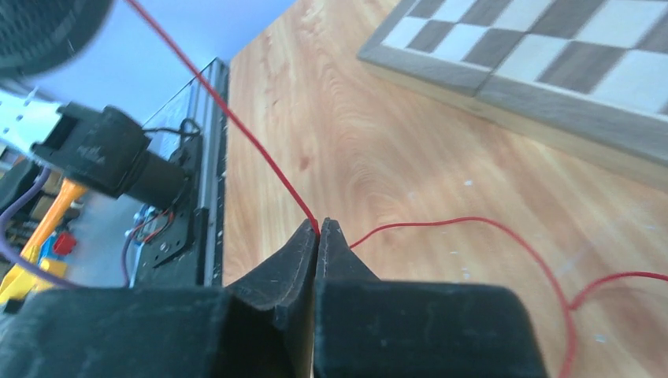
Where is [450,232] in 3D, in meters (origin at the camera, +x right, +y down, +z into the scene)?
(0.075, 0.028, 0.210)

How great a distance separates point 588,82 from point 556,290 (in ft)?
0.360

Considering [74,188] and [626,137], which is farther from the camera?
[74,188]

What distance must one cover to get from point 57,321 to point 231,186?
37.4 cm

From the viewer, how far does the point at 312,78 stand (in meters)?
0.398

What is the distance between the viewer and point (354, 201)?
0.887 feet

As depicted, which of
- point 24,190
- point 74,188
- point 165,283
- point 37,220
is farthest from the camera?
point 37,220

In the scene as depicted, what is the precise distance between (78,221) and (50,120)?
0.413 meters

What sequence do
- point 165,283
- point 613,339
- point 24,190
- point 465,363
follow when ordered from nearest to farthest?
point 465,363 < point 613,339 < point 165,283 < point 24,190

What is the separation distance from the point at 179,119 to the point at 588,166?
59.6 centimetres

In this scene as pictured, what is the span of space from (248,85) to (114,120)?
0.194 metres

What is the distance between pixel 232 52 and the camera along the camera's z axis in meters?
0.637

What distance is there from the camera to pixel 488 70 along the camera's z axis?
8.60 inches

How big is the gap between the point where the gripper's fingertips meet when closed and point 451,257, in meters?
0.099

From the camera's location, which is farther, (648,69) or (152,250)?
(152,250)

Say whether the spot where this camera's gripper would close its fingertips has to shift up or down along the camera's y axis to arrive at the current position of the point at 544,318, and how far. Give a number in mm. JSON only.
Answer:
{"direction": "down", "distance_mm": 46}

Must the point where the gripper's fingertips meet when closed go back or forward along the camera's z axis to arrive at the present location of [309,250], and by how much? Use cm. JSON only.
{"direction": "back", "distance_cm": 4.6}

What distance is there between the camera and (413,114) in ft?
0.902

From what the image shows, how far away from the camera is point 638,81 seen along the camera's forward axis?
0.162 meters

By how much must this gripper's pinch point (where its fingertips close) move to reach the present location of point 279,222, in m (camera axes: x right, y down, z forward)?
(-0.042, 0.015, 0.164)

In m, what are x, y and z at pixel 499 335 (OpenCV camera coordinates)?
(0.015, 0.013, 0.029)

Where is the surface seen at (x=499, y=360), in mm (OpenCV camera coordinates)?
(14, 15, 28)

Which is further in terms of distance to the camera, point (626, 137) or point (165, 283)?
point (165, 283)

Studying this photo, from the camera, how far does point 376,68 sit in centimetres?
30.3

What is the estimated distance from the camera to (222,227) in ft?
1.281

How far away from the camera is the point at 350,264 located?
91 mm

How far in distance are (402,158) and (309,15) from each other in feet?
1.082
